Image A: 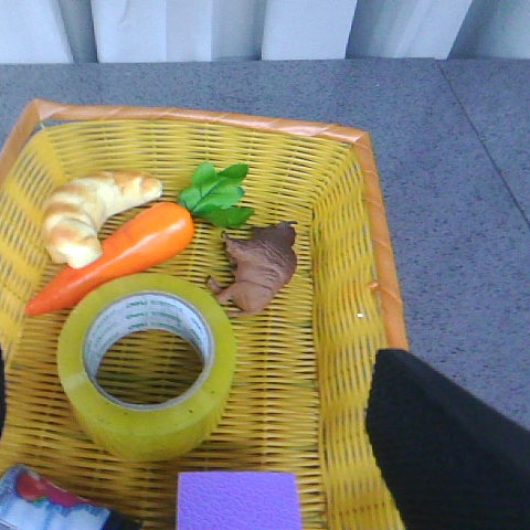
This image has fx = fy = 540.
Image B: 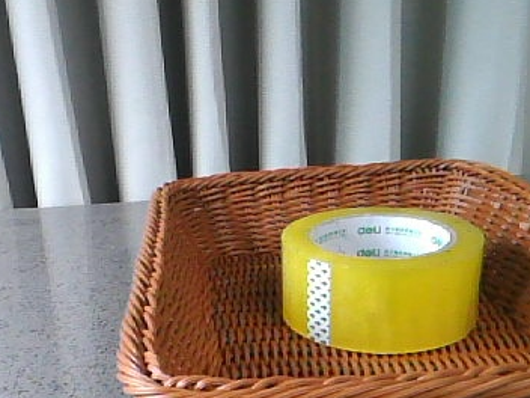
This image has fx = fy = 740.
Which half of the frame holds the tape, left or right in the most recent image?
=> right
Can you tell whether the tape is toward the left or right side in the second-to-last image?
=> left
